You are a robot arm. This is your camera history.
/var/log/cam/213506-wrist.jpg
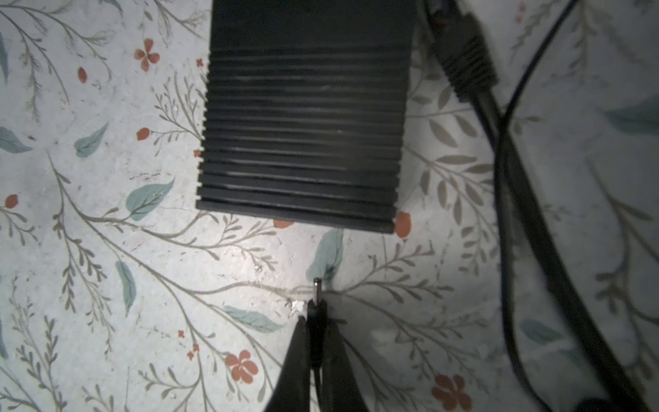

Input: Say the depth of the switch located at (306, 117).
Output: 7.1 centimeters
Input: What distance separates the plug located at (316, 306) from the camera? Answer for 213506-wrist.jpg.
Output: 9.4 centimeters
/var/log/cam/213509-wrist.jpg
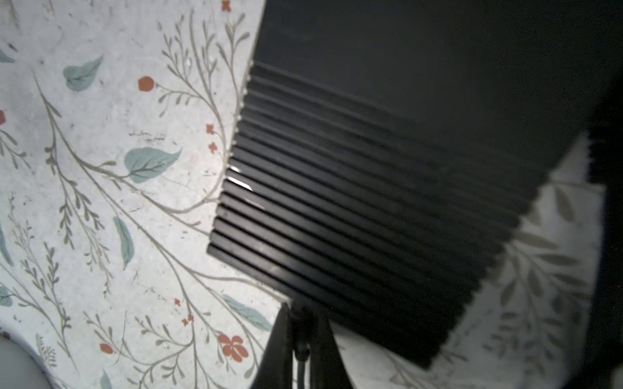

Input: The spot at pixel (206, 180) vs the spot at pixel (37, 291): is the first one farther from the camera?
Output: no
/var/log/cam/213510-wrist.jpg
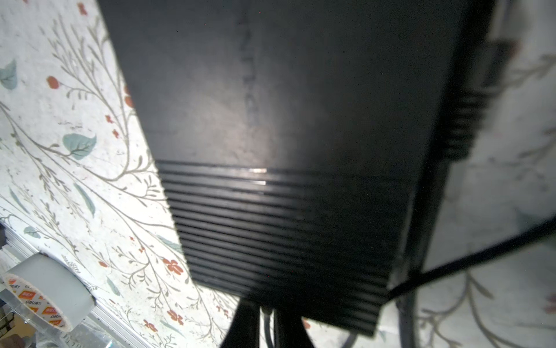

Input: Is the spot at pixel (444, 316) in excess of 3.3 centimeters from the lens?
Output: yes
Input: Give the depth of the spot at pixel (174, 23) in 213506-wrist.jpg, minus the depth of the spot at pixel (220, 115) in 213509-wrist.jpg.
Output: 2.4 centimeters
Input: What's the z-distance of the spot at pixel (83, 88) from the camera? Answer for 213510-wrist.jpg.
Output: 8.8 centimeters
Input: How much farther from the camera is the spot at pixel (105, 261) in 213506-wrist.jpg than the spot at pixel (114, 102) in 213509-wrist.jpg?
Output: 2.7 centimeters
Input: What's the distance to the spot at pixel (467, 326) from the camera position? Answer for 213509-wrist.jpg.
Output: 8.4 centimeters
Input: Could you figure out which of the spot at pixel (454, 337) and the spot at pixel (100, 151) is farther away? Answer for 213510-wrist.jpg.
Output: the spot at pixel (100, 151)
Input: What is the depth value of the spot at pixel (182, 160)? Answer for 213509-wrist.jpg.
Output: 9.5 centimeters
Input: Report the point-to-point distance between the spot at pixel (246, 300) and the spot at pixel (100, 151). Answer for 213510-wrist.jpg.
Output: 10.4 centimeters
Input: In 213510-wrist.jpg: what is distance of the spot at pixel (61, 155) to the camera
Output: 11.8 centimeters
